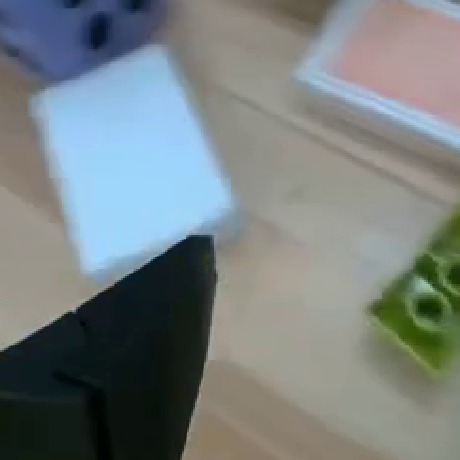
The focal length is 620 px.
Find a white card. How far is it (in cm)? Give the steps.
Location: (131, 165)
Edges: (56, 192), (206, 134)
Span in the image = sqrt((206 - 56)**2 + (192 - 134)**2) = 161 px
True span ~ 6.2 cm
Distance = focal length * true span / span in the image = 620 * 6.2 / 161 = 23.9 cm
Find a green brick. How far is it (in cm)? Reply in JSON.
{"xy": [455, 279], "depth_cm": 20.9}
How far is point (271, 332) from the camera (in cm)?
22.6
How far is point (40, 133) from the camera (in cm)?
27.9
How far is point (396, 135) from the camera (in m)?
0.255
